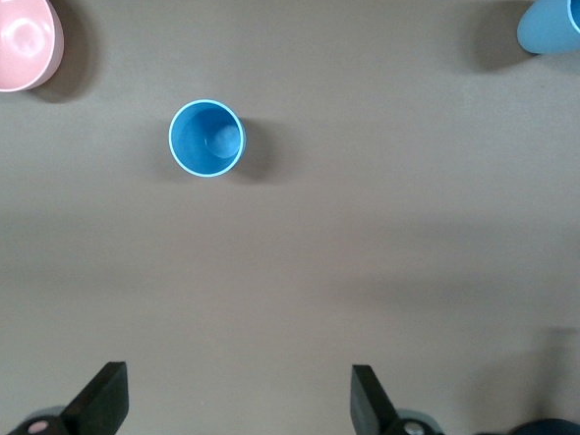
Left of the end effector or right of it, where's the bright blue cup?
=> Left
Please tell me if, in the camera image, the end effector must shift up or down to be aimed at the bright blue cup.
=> Up
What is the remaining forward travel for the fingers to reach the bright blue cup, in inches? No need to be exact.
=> Roughly 14 inches
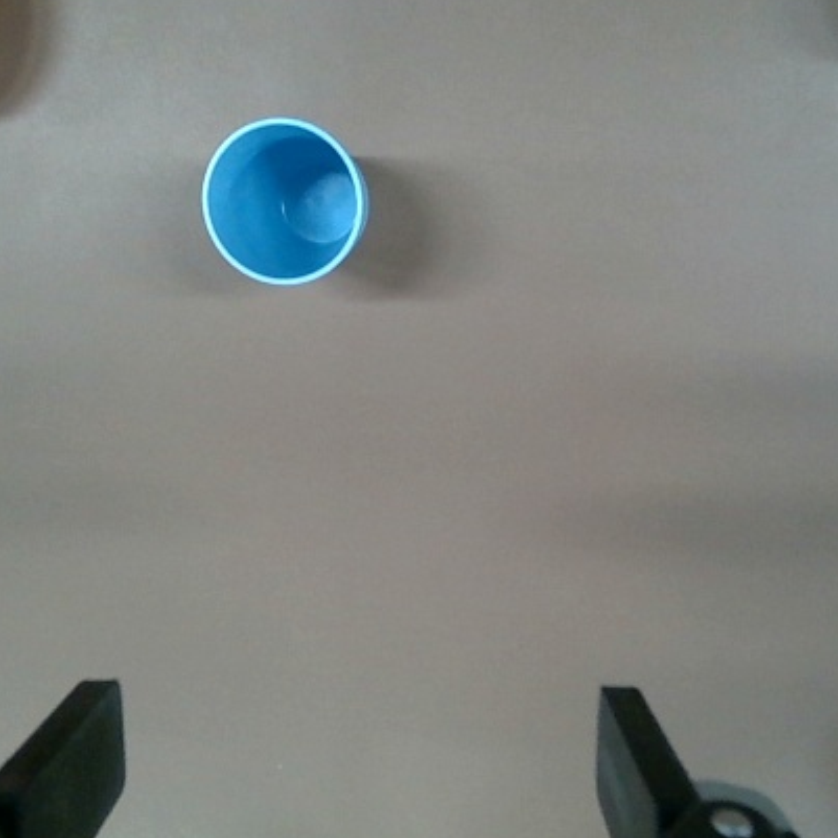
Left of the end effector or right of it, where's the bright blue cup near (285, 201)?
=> Left
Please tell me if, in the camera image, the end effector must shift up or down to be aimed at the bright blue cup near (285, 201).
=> Up
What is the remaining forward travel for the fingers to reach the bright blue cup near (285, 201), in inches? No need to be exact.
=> Roughly 13 inches
